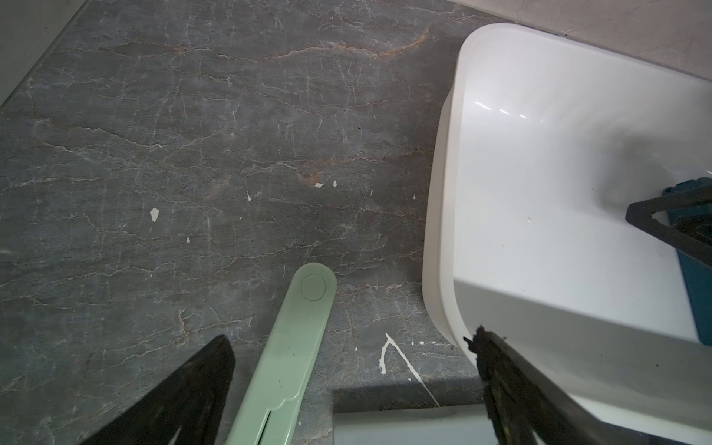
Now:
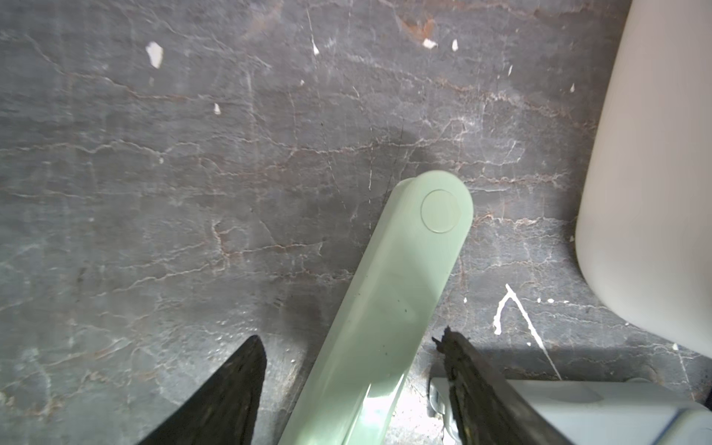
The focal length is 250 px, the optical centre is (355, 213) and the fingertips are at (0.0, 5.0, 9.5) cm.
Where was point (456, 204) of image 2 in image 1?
[323, 281]
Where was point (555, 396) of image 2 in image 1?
[419, 416]
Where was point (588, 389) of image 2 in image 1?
[451, 410]
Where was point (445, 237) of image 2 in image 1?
[317, 303]
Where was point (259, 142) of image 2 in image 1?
[212, 256]
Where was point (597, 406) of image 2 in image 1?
[449, 419]
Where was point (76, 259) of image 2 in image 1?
[88, 347]
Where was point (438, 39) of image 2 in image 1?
[324, 182]
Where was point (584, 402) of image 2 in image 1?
[439, 417]
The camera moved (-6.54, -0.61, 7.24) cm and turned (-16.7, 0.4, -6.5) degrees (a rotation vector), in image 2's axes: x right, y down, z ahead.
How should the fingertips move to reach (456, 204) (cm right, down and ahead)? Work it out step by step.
Match in image 1: (323, 281)
Lens distortion: small
Corrected for the turn = (323, 281) rotated by (16.7, -0.4, 6.5) degrees = (319, 203)
Disparity in x = 319 − 456 = -137 px
Pixels from centre = 319 − 355 = -36 px
Depth = (focal length × move right − pixels from centre × move ahead) ÷ disparity = (250 × (-6.54) − (-36) × 7.24) ÷ (-137) = (-1635 − (-260.64)) ÷ (-137) = -1374.36 ÷ (-137) = 10.0 cm
Right of the camera = (x − centre x) × depth ÷ focal length = (456 − 355) × 10.0 ÷ 250 = 4.0 cm
Down from the camera = (y − centre y) × depth ÷ focal length = (204 − 213) × 10.0 ÷ 250 = -0.4 cm
From the fingertips = (right, down, depth) − fingertips = (4.0, -0.4, 10.0) − (0.0, 5.0, 9.5) = (4.0, -5.4, 0.5) cm
Between the fingers? no
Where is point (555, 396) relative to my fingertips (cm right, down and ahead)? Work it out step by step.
Match in image 1: (419, 416)
Lens distortion: small
Corrected for the turn = (419, 416) rotated by (16.7, -0.4, 6.5) degrees = (391, 320)
Disparity in x = 391 − 555 = -164 px
Pixels from centre = 391 − 355 = 36 px
Depth = (focal length × move right − pixels from centre × move ahead) ÷ disparity = (250 × (-6.54) − 36 × 7.24) ÷ (-164) = (-1635 − 260.64) ÷ (-164) = -1895.64 ÷ (-164) = 11.6 cm
Right of the camera ≈ 9.3 cm
Down from the camera ≈ 8.0 cm
From the fingertips = (right, down, depth) − fingertips = (9.3, 8.0, 11.6) − (0.0, 5.0, 9.5) = (9.3, 3.0, 2.1) cm
Between the fingers? no
